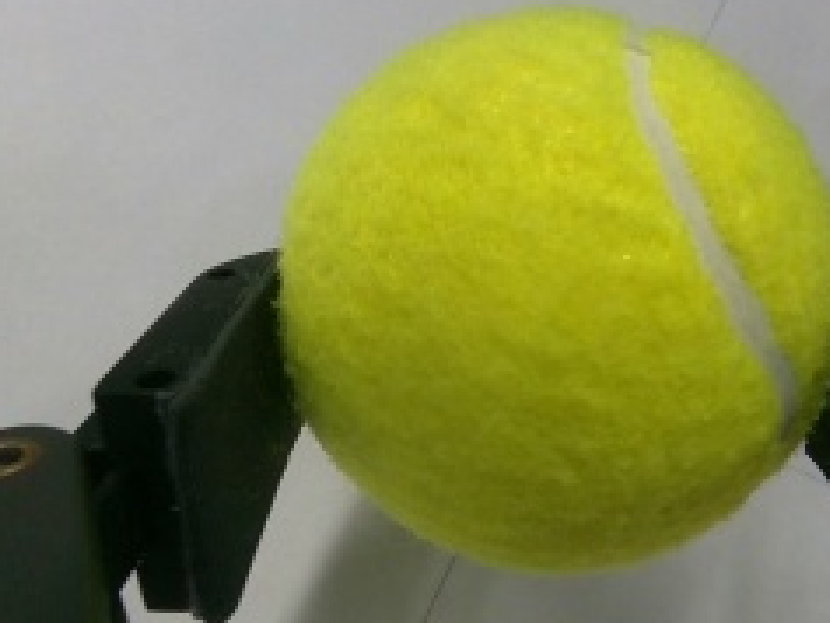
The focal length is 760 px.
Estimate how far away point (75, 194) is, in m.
0.170
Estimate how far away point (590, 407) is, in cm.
7.0
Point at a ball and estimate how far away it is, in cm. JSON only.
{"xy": [562, 285], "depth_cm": 6.8}
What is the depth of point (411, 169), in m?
0.072
